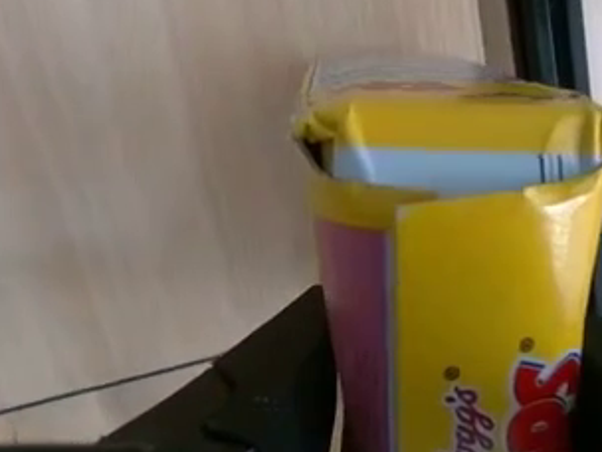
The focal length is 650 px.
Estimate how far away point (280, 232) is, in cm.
19.4
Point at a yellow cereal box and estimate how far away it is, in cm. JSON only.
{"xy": [462, 155], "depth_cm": 6.4}
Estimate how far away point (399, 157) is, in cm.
6.5
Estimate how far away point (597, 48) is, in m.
0.229
